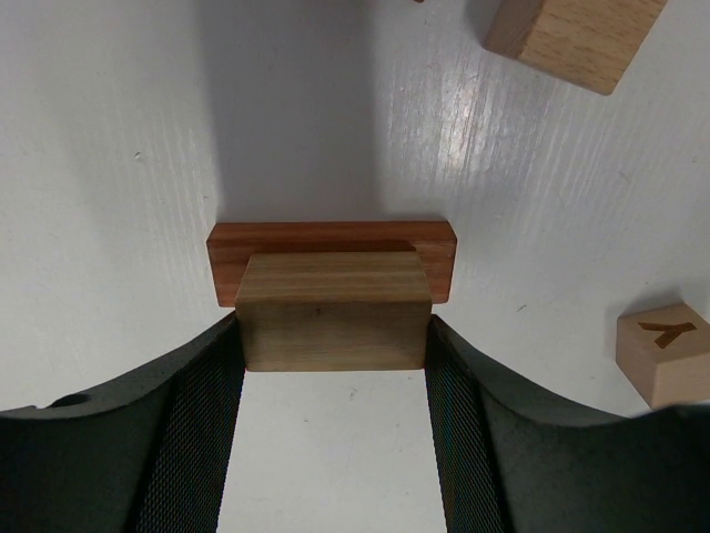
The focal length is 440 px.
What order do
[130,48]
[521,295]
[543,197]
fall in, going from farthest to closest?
[521,295]
[543,197]
[130,48]

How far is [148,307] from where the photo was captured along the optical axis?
18.3 cm

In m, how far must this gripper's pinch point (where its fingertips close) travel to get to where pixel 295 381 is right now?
0.075

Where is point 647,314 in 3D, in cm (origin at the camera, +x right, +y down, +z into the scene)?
(13.1, 2.0, 19.1)

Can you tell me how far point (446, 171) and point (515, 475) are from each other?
0.115 meters

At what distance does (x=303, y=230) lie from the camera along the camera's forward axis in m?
0.160

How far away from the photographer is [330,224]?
0.163 meters

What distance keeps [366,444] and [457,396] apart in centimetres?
15.9

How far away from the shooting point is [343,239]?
156 millimetres

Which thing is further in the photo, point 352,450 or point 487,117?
point 352,450

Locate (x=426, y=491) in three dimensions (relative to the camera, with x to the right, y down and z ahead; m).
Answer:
(0.045, 0.137, 0.265)

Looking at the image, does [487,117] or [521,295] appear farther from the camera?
[521,295]

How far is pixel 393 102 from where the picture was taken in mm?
142

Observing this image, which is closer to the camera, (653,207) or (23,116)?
(23,116)

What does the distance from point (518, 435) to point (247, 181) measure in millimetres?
125

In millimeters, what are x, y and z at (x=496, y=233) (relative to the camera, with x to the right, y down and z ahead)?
(56, -14, 170)

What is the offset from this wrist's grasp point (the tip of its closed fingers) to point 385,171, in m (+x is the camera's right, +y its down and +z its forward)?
(0.017, -0.052, 0.006)

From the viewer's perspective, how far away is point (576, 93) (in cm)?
14.2

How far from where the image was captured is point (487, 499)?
74 millimetres

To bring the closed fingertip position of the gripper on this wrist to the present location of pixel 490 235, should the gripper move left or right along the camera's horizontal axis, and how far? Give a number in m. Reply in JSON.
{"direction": "right", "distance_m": 0.060}

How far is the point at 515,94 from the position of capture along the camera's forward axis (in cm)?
14.2

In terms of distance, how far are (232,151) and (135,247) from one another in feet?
0.185

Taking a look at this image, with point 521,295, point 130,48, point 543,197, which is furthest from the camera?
point 521,295

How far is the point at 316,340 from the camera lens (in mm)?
135

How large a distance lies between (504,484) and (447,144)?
4.49 inches

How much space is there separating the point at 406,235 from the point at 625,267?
0.323ft

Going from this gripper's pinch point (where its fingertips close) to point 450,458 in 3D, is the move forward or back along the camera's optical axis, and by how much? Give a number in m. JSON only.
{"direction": "back", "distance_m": 0.047}
